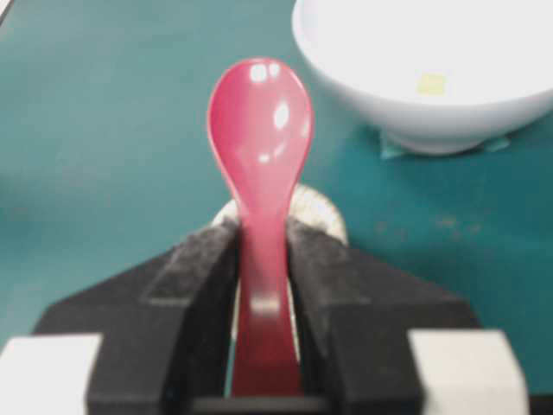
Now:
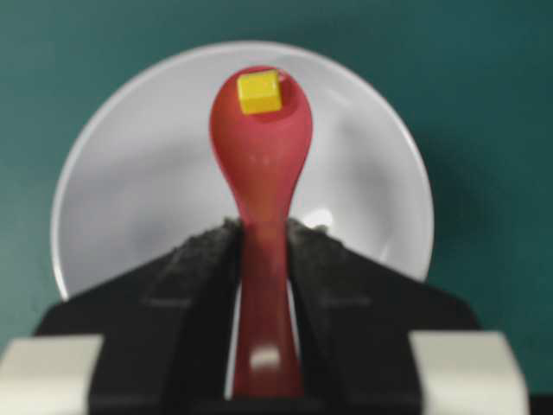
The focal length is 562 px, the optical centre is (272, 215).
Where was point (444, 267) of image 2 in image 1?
out of view
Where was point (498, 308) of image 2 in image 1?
out of view
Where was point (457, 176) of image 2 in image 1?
out of view
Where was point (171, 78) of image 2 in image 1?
out of view
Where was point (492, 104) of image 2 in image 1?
out of view
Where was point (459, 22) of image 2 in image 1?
out of view
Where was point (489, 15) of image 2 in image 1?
out of view
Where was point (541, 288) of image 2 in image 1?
out of view
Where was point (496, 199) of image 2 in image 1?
out of view
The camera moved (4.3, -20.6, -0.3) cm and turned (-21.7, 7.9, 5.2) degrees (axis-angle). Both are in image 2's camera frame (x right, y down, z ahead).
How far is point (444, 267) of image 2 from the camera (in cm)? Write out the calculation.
Match in image 1: out of view, so can't triangulate
Estimated depth ≈ 28.0 cm
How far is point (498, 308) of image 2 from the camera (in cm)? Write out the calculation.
Match in image 1: out of view, so can't triangulate
Estimated depth ≈ 27.3 cm
